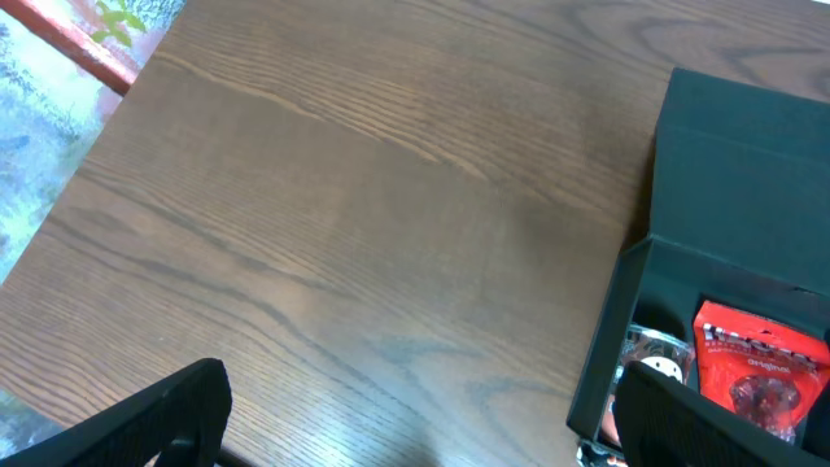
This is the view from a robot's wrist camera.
What distance is the red biscuit pack at 761,362 from the robot's fingertips? [mm] Tell me briefly.
=> roughly 416 millimeters
